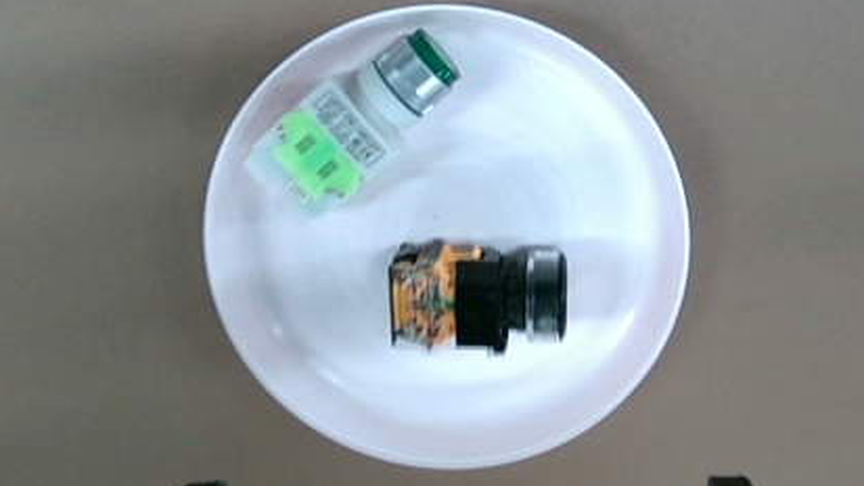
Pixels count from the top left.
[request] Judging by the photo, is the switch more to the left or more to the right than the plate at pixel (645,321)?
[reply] left
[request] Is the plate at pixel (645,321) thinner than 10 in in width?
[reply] Yes.
